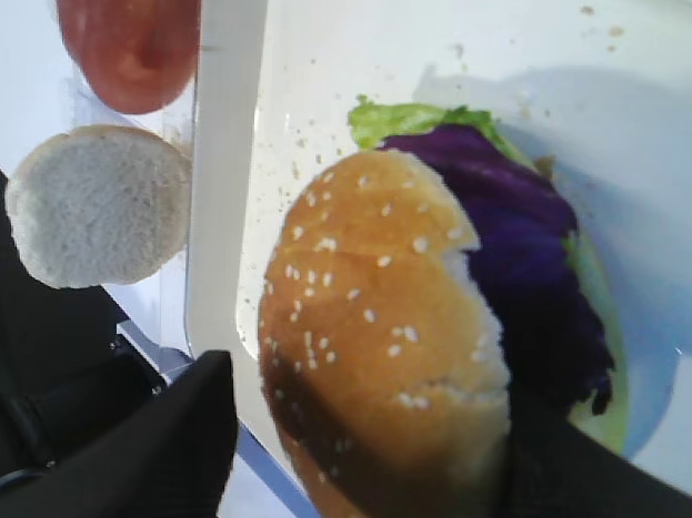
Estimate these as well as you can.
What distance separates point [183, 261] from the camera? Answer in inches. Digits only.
12.5
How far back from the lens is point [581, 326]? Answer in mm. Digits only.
121
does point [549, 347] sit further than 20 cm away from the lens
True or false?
False.
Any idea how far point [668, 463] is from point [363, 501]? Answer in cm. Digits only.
9.5
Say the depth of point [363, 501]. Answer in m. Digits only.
0.096
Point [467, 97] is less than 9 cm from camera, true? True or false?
False.
